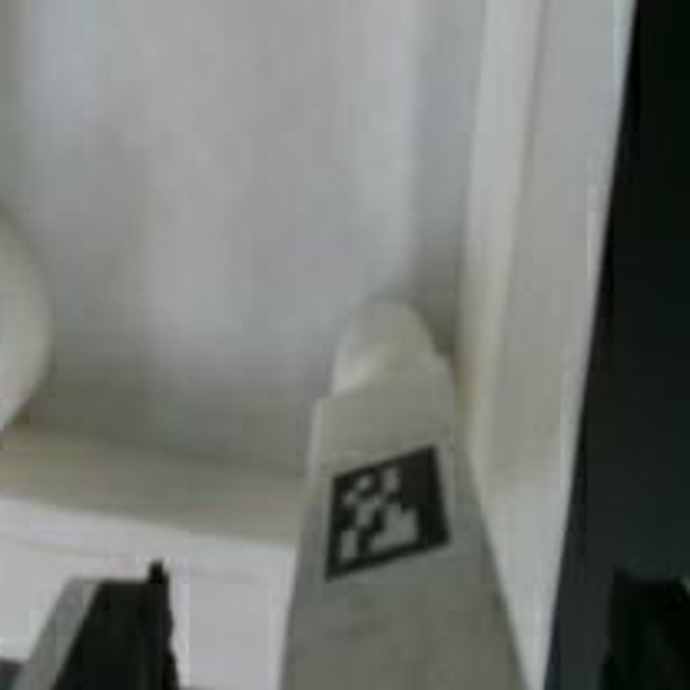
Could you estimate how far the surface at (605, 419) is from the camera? The z-distance from the camera to the surface at (605, 419) is 16.6 centimetres.
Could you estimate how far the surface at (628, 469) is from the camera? The z-distance from the camera to the surface at (628, 469) is 16.9 centimetres.
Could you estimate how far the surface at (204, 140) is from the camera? The z-distance from the camera to the surface at (204, 140) is 15.0 centimetres.
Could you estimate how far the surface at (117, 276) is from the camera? The z-distance from the camera to the surface at (117, 276) is 15.6 centimetres.
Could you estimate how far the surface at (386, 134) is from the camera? The z-distance from the camera to the surface at (386, 134) is 15.0 centimetres.
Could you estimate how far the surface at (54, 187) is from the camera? The z-distance from the camera to the surface at (54, 187) is 15.2 centimetres.
